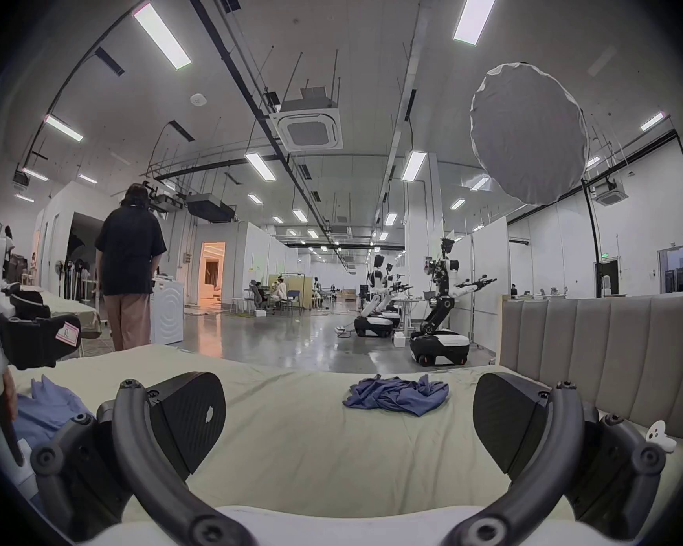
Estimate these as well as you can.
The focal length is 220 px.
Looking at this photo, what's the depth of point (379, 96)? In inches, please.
157.8 inches
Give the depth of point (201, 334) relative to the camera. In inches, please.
130.5 inches
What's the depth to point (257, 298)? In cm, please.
628.2 centimetres
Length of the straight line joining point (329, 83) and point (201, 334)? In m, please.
5.620 metres
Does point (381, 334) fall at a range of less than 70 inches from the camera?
No
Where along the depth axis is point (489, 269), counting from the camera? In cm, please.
262.7 centimetres
